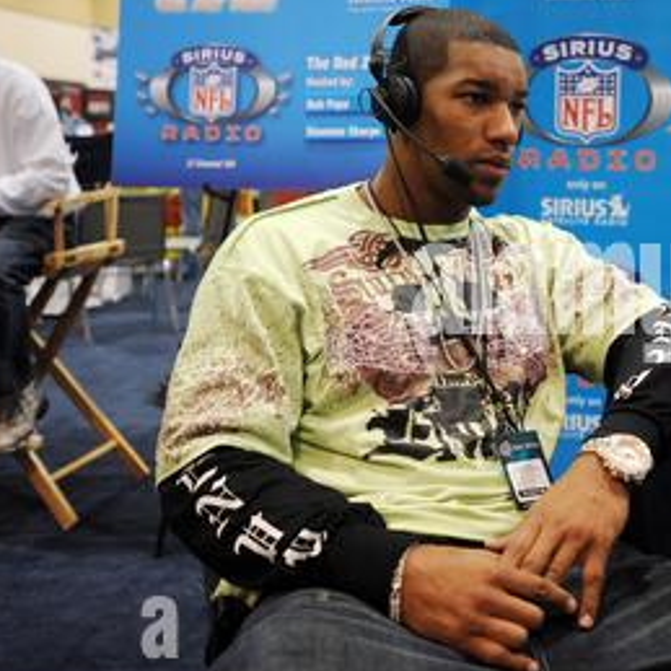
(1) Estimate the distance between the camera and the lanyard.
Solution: From the lens, the lanyard is about 159 cm away.
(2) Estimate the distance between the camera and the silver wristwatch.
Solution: From the lens, the silver wristwatch is about 149 cm away.
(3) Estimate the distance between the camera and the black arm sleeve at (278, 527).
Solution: From the lens, the black arm sleeve at (278, 527) is about 137 cm away.
